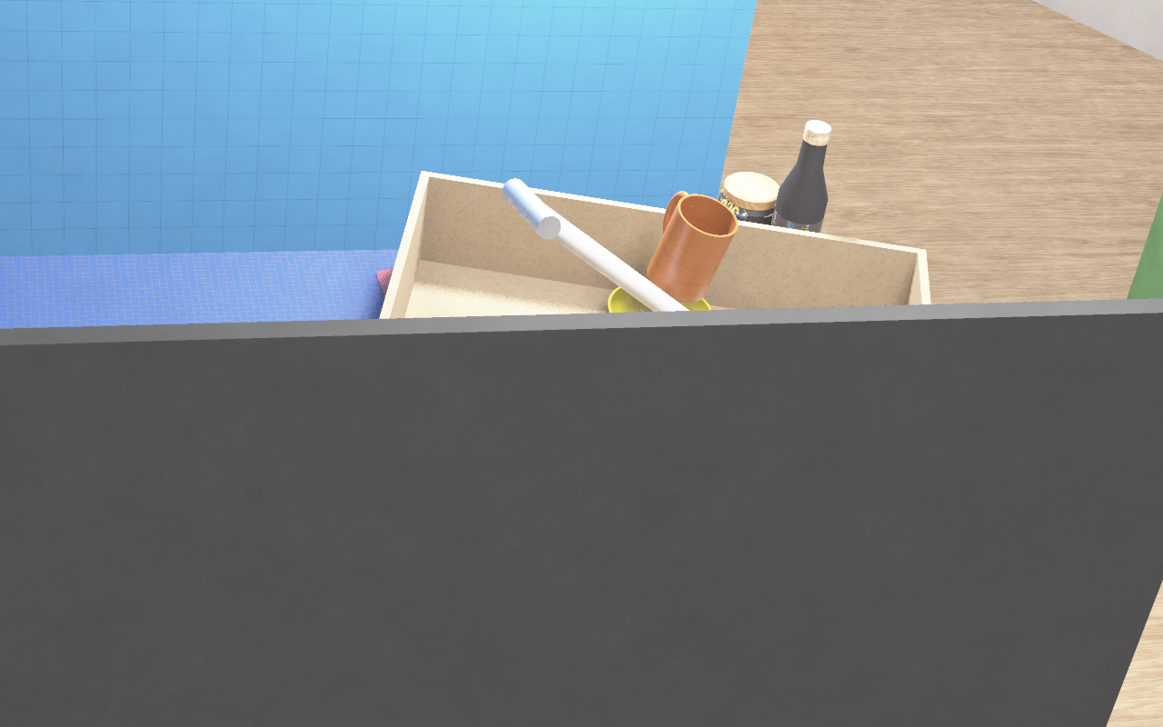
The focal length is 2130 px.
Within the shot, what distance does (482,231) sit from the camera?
2534 millimetres

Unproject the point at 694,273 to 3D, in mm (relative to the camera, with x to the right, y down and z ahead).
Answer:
(127, -100, 2390)

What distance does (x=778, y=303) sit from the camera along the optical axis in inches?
100.72

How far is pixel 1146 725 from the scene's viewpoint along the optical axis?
341.8 centimetres

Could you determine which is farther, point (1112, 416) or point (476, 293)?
point (476, 293)

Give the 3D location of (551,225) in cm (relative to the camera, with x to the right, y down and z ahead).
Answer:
(-3.2, -14.5, 224.2)

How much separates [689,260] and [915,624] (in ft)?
2.06

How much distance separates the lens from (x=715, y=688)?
1.87 metres

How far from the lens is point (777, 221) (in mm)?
2546

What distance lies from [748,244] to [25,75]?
95.2 centimetres

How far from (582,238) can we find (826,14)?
10.524 feet

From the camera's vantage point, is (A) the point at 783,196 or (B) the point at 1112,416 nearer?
(B) the point at 1112,416

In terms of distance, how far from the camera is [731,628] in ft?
6.00

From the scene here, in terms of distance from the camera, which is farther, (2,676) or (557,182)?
(557,182)

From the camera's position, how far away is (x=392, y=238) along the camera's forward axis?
117.79 inches

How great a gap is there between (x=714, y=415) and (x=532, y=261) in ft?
2.96

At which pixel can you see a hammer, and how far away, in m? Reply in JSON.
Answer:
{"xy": [585, 247], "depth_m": 2.320}

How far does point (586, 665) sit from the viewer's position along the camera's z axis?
1.82 metres
